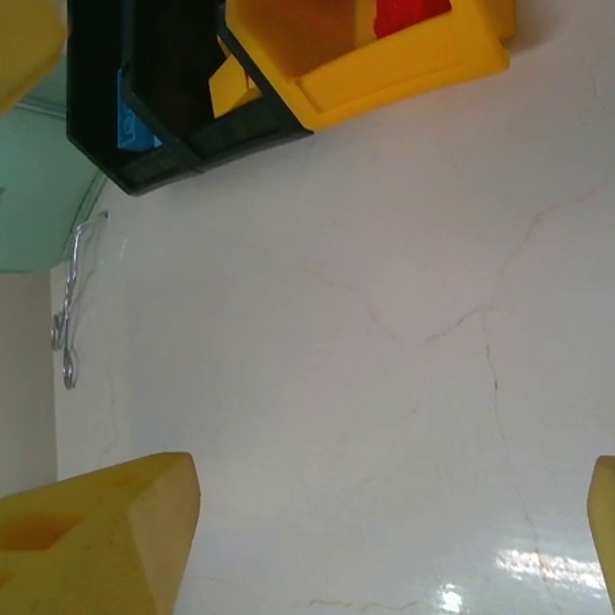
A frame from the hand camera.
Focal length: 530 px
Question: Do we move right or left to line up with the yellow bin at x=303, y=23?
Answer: Left

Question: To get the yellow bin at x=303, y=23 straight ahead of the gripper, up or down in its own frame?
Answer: Up

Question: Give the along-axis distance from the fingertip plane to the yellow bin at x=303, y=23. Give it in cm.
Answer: 23.2cm

